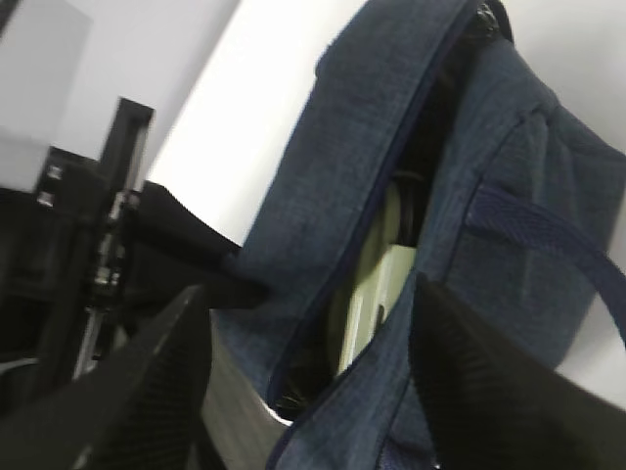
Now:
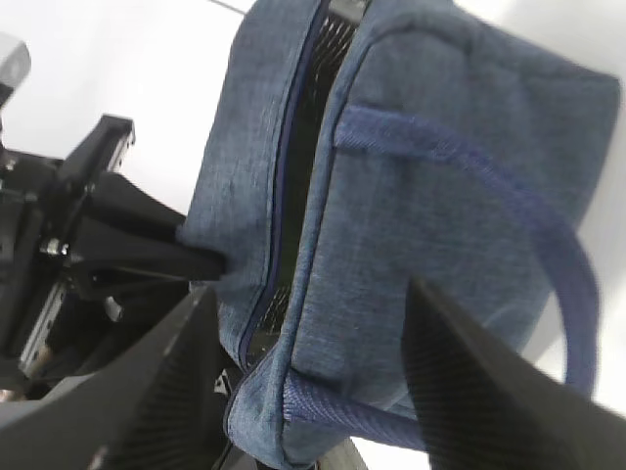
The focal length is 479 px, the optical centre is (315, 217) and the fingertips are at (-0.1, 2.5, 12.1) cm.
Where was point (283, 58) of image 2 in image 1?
[385, 101]
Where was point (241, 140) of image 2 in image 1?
[325, 181]
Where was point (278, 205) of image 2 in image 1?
[350, 251]
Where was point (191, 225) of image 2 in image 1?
[248, 258]
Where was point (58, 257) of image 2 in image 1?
[107, 287]
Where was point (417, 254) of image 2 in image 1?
[514, 334]
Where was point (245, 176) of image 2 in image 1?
[323, 219]
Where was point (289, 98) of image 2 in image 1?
[390, 148]
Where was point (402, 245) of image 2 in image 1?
[508, 328]
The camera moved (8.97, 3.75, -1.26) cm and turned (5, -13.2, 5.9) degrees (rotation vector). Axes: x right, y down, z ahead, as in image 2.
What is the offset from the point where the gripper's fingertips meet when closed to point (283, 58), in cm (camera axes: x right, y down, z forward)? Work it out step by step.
In image 1: (385, 101)
Lens distortion: small
Without the rotation = (385, 101) rotated by (-5, 13.2, -5.9) degrees = (490, 126)
Disparity in x = 490 - 283 = 207 px
Pixels from centre = 490 - 315 = 175 px
Depth = (focal length × move right - pixels from centre × move ahead) / disparity = (479 × 8.97 - 175 × (-1.26)) / 207 = (4296.63 - (-220.5)) / 207 = 4517.13 / 207 = 21.8 cm
Right of the camera = (x - centre x) × depth / focal length = (283 - 315) × 21.8 / 479 = -1.5 cm
Down from the camera = (y - centre y) × depth / focal length = (58 - 217) × 21.8 / 479 = -7.2 cm
Offset = (right, down, depth) - fingertips = (-1.5, -7.2, 21.8) - (-0.1, 2.5, 12.1) = (-1.4, -9.7, 9.7) cm
Is that point where the fingertips would close? no
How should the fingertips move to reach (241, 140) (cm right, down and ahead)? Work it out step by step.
In image 1: (325, 181)
Lens distortion: small
Without the rotation = (325, 181) rotated by (-5, 13.2, -5.9) degrees = (436, 216)
Disparity in x = 436 - 241 = 195 px
Pixels from centre = 436 - 315 = 121 px
Depth = (focal length × move right - pixels from centre × move ahead) / disparity = (479 × 8.97 - 121 × (-1.26)) / 195 = (4296.63 - (-152.46)) / 195 = 4449.09 / 195 = 22.8 cm
Right of the camera = (x - centre x) × depth / focal length = (241 - 315) × 22.8 / 479 = -3.5 cm
Down from the camera = (y - centre y) × depth / focal length = (140 - 217) × 22.8 / 479 = -3.7 cm
Offset = (right, down, depth) - fingertips = (-3.5, -3.7, 22.8) - (-0.1, 2.5, 12.1) = (-3.4, -6.2, 10.7) cm
Is that point where the fingertips would close? no
